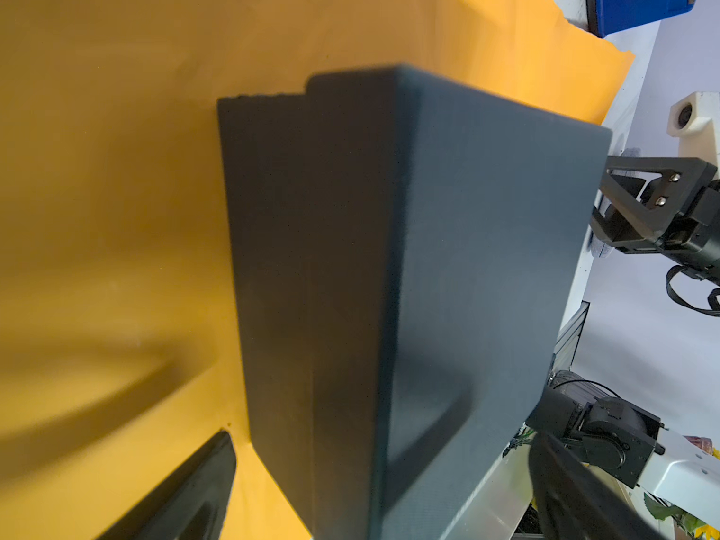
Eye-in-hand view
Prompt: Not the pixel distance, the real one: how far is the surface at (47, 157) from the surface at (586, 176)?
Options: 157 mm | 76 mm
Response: 157 mm

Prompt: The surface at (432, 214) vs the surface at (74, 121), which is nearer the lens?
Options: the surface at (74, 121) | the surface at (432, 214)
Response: the surface at (432, 214)

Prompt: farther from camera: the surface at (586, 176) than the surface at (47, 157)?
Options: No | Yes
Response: Yes

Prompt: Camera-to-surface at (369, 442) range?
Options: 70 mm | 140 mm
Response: 70 mm

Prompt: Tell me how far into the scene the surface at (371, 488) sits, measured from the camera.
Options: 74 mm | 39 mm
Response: 74 mm

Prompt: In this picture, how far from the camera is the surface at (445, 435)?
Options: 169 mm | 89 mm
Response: 89 mm

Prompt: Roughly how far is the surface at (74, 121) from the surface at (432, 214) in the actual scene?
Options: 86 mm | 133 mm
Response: 86 mm

